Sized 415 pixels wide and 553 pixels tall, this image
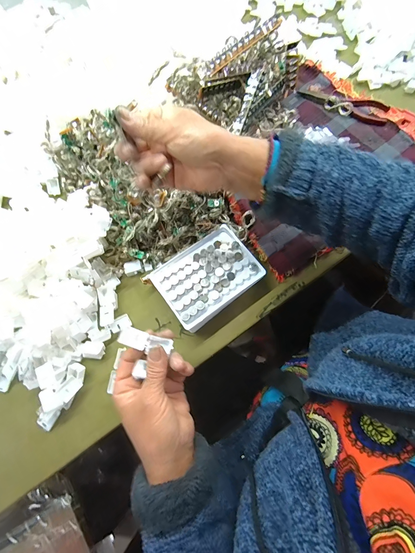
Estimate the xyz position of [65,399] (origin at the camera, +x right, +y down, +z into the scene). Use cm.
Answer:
(-17.3, 15.1, 33.3)

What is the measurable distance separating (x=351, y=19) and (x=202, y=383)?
812 mm

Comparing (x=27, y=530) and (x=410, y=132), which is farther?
(x=410, y=132)

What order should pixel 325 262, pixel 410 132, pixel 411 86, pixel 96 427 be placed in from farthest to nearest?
1. pixel 411 86
2. pixel 410 132
3. pixel 325 262
4. pixel 96 427

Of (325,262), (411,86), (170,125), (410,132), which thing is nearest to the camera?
(170,125)

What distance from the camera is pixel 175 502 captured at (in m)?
0.243

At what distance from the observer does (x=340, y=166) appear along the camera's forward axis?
0.266 metres

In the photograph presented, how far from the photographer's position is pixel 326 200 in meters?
0.265

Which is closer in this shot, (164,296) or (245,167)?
(245,167)

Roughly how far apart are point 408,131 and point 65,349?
624mm

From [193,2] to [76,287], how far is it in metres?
0.647

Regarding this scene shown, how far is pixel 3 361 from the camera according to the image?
14.19 inches

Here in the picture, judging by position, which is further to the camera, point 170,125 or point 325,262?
point 325,262

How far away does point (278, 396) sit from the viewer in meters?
0.398

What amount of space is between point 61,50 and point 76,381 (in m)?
0.575

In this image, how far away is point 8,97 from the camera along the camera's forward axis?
480mm

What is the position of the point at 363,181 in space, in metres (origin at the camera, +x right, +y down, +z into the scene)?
(0.151, -0.093, 0.265)

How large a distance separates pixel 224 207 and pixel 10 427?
40.5 centimetres

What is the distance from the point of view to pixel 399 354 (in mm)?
226

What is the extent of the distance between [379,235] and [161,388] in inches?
10.54

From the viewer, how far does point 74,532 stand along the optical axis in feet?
1.110

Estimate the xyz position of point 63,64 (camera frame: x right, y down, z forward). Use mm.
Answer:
(-263, -387, 498)

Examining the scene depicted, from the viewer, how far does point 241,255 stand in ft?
1.234
